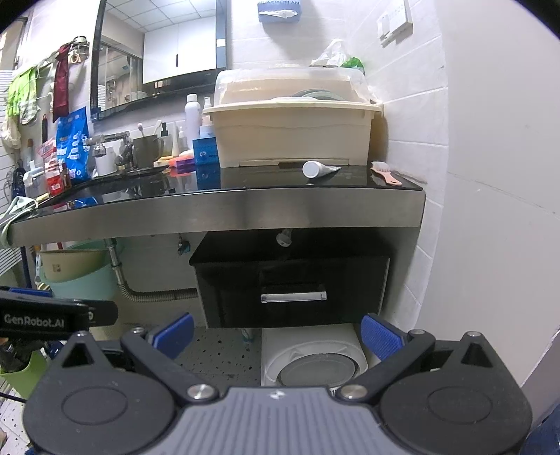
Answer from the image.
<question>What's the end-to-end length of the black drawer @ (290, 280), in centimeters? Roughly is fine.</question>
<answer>Approximately 45 centimeters.</answer>
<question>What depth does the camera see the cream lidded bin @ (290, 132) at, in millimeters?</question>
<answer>Its depth is about 585 millimeters.</answer>
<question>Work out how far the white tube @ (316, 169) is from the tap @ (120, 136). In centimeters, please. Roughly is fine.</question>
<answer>Best guess: 80 centimeters.</answer>
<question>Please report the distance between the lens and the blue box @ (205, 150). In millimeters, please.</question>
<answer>Roughly 695 millimeters from the viewpoint.</answer>
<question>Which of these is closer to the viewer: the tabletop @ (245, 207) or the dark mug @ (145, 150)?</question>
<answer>That would be the tabletop.</answer>
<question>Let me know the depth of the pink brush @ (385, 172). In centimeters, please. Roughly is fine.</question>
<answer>I'd say 51 centimeters.</answer>
